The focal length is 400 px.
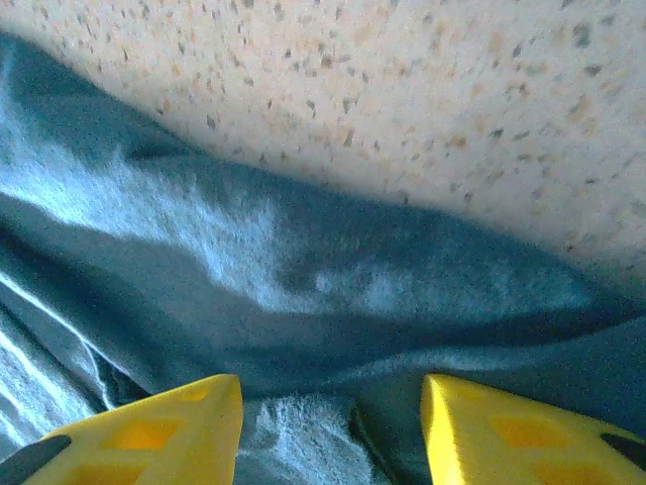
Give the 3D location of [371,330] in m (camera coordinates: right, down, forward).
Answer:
(0.012, 0.021, 0.100)

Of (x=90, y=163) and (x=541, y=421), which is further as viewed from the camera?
(x=90, y=163)

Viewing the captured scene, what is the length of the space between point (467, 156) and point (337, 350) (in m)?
0.060

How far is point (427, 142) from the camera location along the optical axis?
0.328 ft

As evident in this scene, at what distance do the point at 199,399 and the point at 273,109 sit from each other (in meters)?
0.079

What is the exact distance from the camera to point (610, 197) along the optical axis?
0.088 m

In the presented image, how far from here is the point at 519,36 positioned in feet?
0.289

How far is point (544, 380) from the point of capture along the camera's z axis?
78 millimetres

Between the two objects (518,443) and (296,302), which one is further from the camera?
(296,302)

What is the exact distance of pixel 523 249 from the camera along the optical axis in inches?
3.43

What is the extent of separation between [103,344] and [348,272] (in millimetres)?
88

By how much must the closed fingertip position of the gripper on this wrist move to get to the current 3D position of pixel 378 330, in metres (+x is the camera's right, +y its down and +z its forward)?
(0.012, -0.013, 0.006)

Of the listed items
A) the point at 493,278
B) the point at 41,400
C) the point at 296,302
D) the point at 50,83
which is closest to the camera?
the point at 493,278

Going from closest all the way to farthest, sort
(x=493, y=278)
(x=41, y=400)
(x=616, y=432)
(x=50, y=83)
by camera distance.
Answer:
(x=616, y=432) < (x=493, y=278) < (x=50, y=83) < (x=41, y=400)

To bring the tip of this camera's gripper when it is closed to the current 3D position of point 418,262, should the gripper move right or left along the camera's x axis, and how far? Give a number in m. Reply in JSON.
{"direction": "right", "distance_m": 0.020}

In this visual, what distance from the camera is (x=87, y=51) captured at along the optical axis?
0.132 metres

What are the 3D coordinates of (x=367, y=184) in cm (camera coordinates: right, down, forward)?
(1.2, -1.7, 10.8)

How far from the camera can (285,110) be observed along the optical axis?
0.112 meters

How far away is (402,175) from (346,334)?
0.044 meters

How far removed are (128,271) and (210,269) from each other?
0.036m

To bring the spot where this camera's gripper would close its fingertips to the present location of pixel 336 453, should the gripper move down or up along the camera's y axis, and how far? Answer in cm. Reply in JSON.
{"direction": "down", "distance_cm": 1.8}

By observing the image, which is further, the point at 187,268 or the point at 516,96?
the point at 187,268

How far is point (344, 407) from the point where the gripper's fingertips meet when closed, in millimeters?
8

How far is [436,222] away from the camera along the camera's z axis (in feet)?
0.301

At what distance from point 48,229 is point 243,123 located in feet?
0.264

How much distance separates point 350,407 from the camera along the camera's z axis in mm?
98

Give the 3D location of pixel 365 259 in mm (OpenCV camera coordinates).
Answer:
(10, 3, 93)
